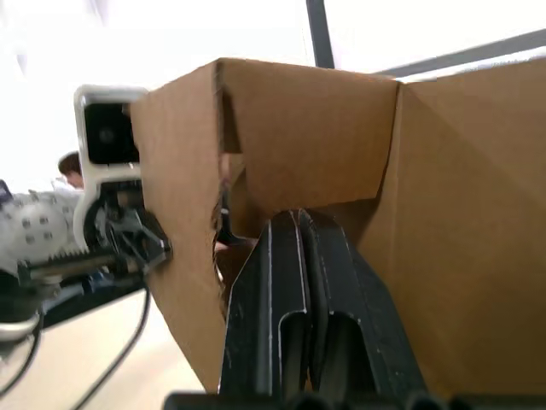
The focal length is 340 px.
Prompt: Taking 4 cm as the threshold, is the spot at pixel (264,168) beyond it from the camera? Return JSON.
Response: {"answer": true}

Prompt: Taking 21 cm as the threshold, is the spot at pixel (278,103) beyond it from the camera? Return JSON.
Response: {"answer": false}

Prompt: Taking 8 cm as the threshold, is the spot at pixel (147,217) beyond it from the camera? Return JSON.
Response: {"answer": true}

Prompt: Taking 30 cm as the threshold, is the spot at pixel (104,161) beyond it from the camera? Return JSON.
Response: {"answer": false}

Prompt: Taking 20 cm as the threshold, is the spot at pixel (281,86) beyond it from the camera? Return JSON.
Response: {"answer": false}

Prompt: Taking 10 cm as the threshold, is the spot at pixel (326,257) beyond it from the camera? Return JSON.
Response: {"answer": false}

